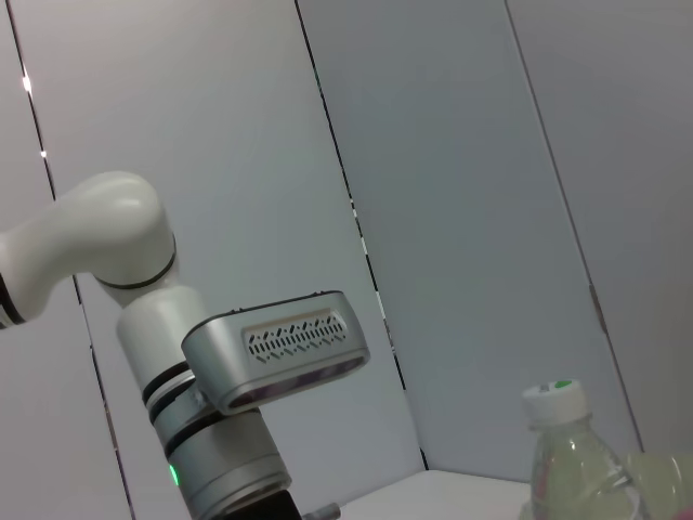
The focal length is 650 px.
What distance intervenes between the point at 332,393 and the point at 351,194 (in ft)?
0.974

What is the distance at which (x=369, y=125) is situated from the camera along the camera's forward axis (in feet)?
2.981

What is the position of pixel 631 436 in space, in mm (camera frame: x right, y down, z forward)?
(264, 166, 629)

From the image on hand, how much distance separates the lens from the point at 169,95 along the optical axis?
3.008 ft

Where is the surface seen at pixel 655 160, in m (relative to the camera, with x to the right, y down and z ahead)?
(0.250, -0.083, 0.547)

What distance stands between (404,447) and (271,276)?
31.7 cm

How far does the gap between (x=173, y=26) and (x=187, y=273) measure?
0.354 m

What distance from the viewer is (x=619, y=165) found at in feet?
1.892

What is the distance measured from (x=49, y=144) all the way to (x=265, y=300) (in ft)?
1.126

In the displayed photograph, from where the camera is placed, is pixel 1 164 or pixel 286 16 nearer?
pixel 1 164

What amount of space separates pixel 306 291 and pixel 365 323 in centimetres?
10.1

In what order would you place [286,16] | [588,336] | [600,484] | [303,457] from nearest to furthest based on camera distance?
[600,484] → [588,336] → [303,457] → [286,16]

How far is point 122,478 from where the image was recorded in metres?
0.816

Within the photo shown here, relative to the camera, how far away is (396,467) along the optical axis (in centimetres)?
95.2

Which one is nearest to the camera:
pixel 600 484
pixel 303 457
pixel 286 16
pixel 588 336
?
pixel 600 484

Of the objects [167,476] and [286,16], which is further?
[286,16]

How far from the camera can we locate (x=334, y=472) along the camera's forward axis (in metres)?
0.916

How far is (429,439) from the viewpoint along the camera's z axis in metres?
0.944

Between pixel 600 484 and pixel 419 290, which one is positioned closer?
pixel 600 484

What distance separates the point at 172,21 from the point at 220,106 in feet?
0.445

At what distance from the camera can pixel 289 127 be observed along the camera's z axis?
0.978 m

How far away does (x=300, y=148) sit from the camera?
98.0 centimetres

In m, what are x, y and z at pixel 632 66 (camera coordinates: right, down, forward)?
(0.231, -0.161, 0.547)
